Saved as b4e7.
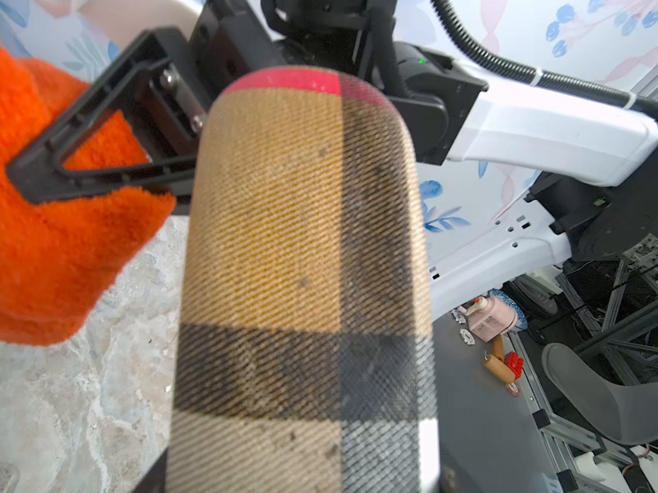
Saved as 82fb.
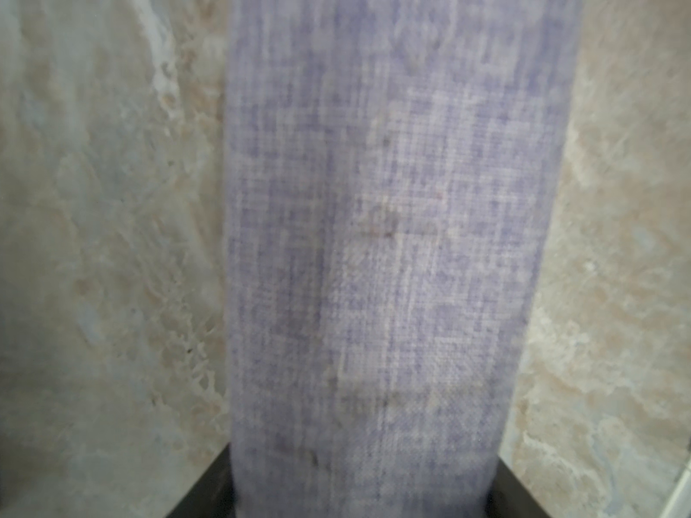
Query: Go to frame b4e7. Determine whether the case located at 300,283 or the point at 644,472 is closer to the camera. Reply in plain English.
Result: Looks like the case located at 300,283.
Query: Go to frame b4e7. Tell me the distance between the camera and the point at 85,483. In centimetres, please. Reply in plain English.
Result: The depth is 27.6 centimetres.
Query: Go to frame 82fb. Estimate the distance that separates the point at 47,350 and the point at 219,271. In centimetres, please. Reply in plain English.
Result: 6.8 centimetres or so.
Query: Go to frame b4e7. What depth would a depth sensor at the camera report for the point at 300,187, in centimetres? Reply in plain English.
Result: 7.2 centimetres.
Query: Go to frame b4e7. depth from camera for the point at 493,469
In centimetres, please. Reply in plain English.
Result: Estimated at 55.7 centimetres.
